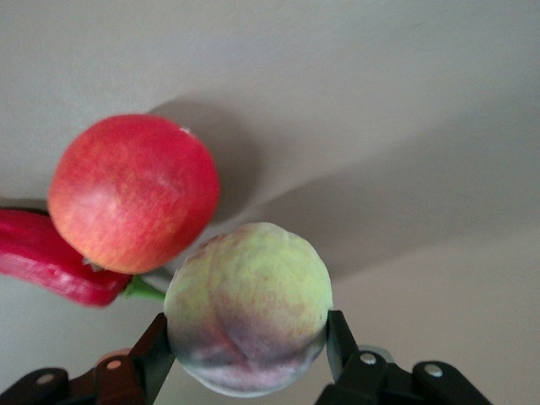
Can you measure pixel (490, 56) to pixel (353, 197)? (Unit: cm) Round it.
10 centimeters

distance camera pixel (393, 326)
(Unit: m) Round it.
0.24 meters

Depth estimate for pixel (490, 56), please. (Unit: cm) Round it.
17 centimeters

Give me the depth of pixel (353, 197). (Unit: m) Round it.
0.20 meters

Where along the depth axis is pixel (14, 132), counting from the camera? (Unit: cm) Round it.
20 centimeters

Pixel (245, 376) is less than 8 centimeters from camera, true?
no

